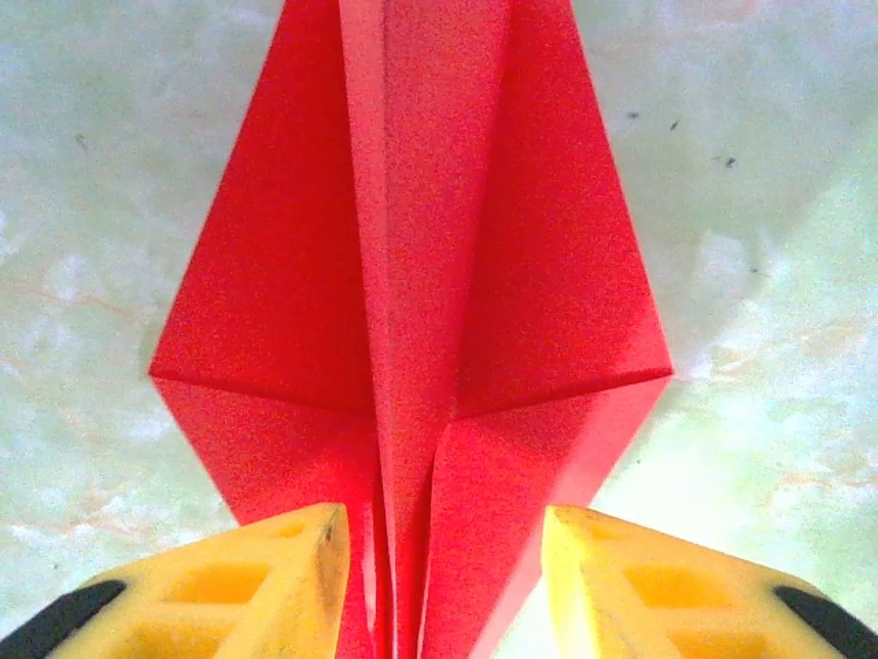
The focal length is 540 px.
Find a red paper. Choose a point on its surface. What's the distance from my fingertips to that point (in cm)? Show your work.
Where the fingertips would meet: pixel (445, 497), depth: about 9.5 cm
Red paper: pixel (473, 335), depth: about 11.3 cm
Forward = object depth - fingertip depth = 11.3 - 9.5 = 1.8 cm
Right of the fingertips: about 0.6 cm
Down from the fingertips: about -2.8 cm
Total distance = sqrt(forward^2 + right^2 + down^2) = sqrt(1.8^2 + 0.6^2 + (-2.8)^2) = 3.4 cm
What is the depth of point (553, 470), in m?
0.116
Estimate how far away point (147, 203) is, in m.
0.131
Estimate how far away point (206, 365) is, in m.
0.103
